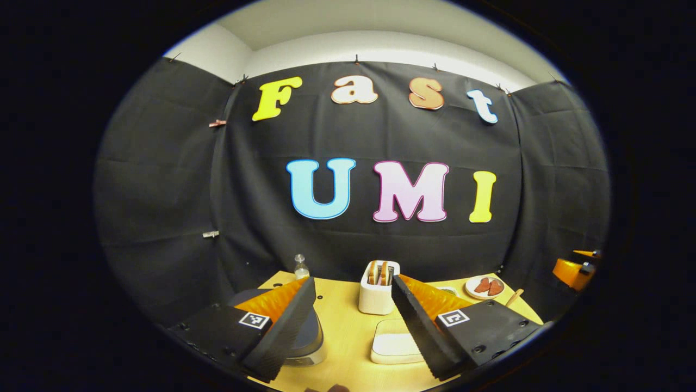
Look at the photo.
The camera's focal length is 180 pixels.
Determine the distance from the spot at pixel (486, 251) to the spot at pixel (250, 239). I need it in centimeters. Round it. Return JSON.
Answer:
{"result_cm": 129}
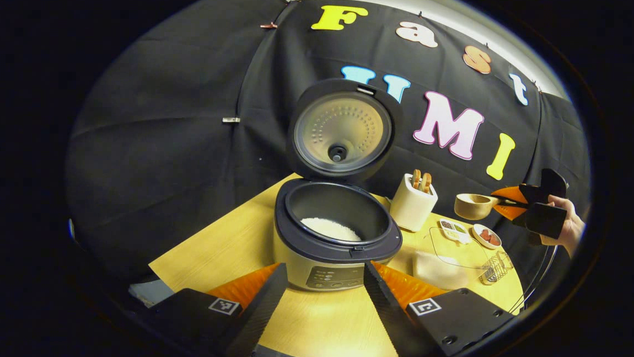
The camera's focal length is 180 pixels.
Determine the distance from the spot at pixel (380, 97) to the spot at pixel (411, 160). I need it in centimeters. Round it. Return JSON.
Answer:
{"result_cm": 57}
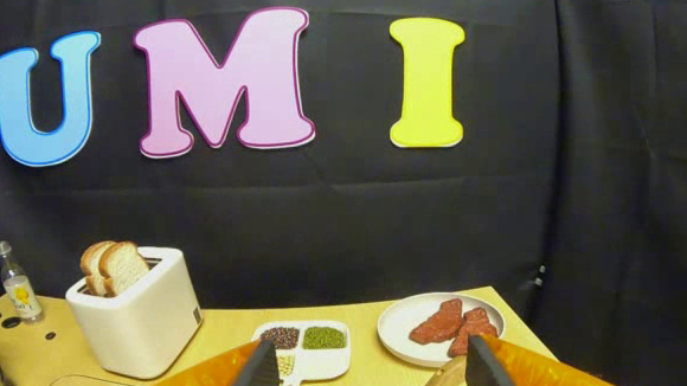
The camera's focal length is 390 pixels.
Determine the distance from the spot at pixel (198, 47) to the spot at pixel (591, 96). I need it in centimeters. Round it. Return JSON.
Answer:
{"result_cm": 87}
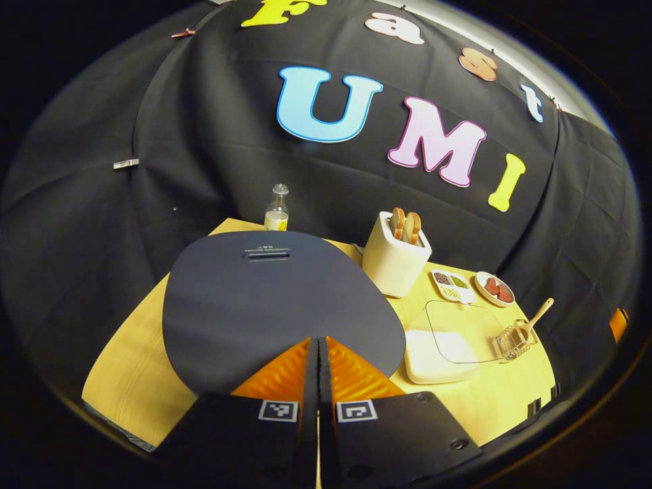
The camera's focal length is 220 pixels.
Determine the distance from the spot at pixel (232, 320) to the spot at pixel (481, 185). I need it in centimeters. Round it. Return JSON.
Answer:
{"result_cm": 89}
